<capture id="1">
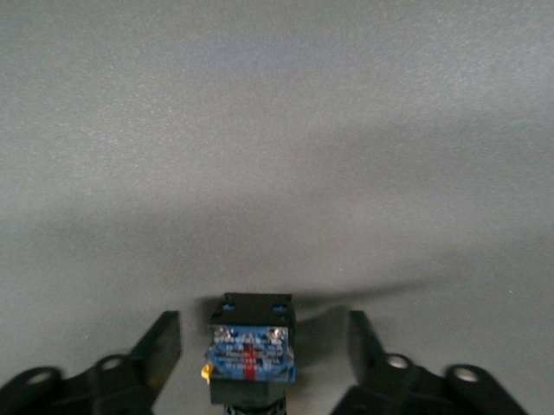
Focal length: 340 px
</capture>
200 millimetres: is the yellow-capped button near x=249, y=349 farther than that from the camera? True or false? false
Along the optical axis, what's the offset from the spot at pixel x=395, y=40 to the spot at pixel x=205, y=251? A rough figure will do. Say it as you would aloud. twenty-three millimetres
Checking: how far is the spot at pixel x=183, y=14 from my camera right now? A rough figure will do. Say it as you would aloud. one hundred thirty-five millimetres
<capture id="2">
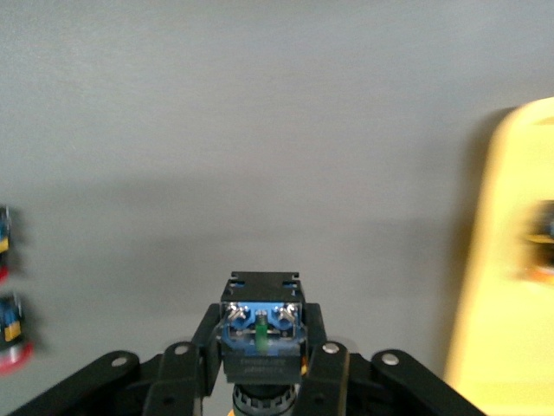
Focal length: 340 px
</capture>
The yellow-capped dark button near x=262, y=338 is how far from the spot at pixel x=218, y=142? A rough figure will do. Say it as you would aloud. two hundred fifteen millimetres
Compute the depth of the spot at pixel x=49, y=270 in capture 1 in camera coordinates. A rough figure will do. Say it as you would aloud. one hundred sixty-two millimetres
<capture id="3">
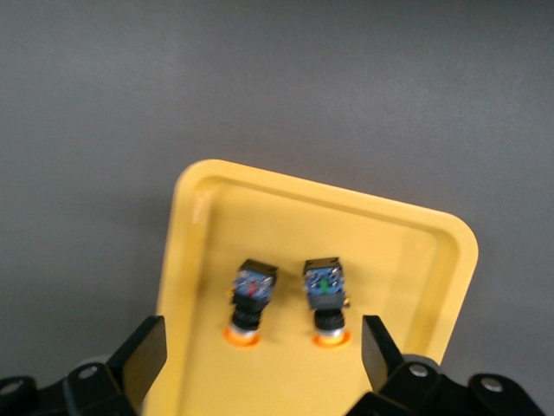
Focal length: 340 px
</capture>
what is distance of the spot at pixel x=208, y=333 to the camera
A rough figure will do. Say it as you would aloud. three hundred fifty-four millimetres
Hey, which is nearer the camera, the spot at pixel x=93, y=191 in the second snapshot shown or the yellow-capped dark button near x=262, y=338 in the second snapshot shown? the yellow-capped dark button near x=262, y=338 in the second snapshot shown
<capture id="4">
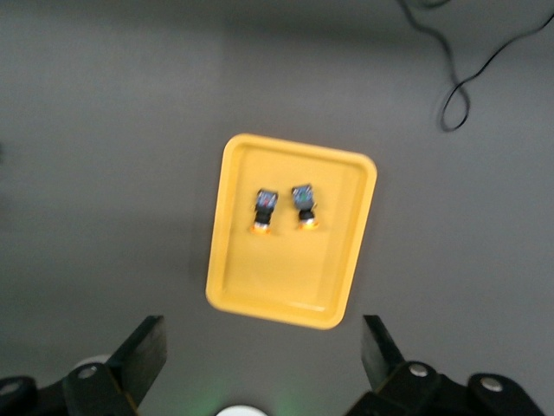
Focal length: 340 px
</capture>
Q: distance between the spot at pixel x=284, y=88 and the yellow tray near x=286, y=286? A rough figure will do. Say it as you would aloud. three hundred sixty-seven millimetres
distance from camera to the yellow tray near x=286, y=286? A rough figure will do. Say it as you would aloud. six hundred fifty-five millimetres
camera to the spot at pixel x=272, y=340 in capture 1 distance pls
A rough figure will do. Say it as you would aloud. one hundred thirty-four millimetres
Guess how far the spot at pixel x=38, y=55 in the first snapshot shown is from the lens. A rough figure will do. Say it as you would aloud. one hundred forty-two millimetres
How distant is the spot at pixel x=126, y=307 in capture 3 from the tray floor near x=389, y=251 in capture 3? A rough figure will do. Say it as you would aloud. two hundred eighty-five millimetres
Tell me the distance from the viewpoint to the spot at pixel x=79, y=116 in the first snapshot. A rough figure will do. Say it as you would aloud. one hundred forty-six millimetres
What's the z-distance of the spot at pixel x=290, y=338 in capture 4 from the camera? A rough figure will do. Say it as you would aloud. six hundred eighty-one millimetres
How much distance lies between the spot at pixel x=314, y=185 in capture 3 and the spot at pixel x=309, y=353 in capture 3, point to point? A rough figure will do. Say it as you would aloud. one hundred seventy-six millimetres
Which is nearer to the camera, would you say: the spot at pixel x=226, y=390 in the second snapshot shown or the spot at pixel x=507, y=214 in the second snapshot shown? the spot at pixel x=507, y=214 in the second snapshot shown
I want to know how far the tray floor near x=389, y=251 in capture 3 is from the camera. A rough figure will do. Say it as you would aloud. three hundred thirteen millimetres
